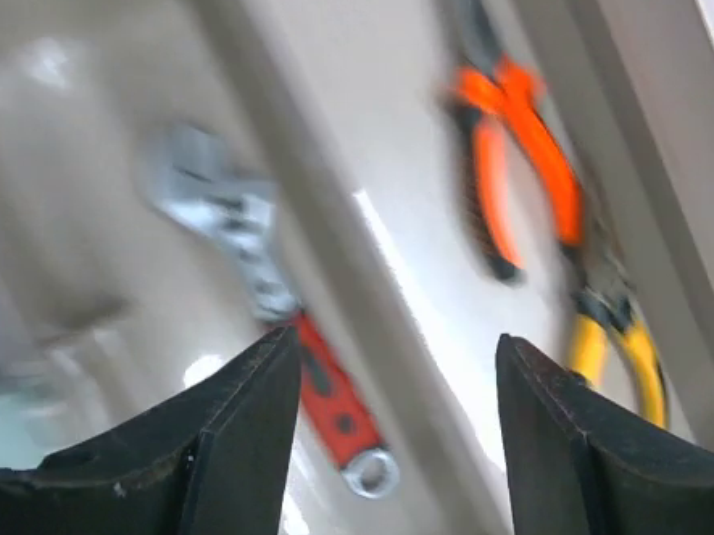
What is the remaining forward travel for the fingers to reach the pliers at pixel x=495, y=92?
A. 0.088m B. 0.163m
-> B.
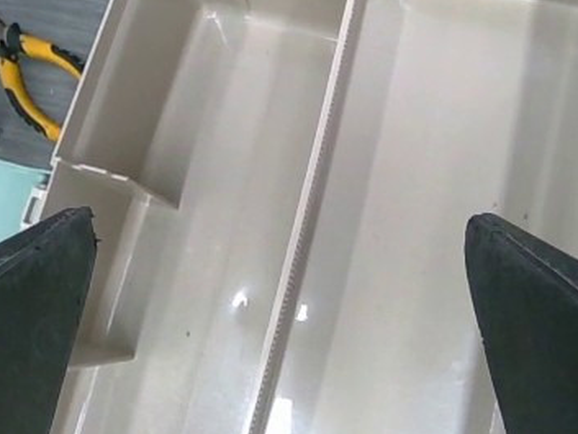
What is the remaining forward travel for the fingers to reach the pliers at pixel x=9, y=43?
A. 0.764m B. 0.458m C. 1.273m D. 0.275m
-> D.
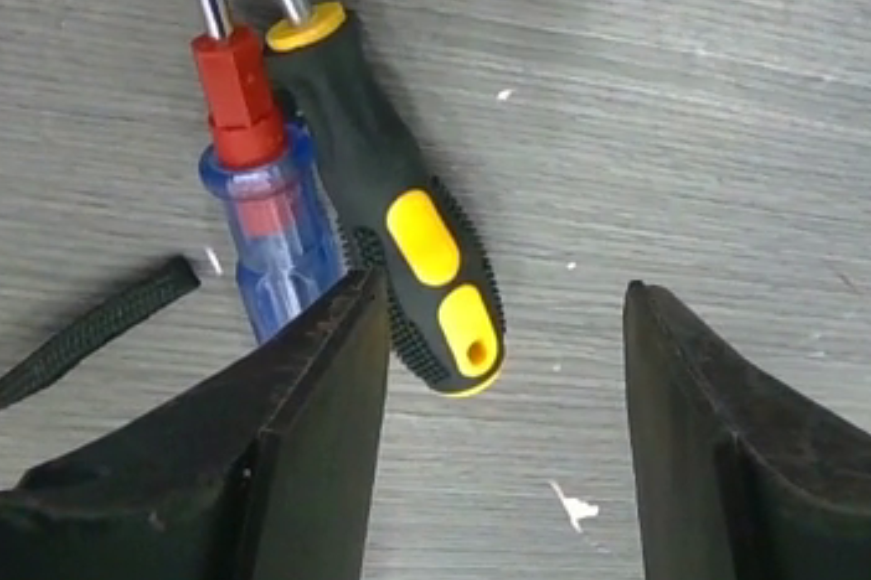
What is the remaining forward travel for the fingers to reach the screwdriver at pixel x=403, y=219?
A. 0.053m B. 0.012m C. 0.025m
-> C.
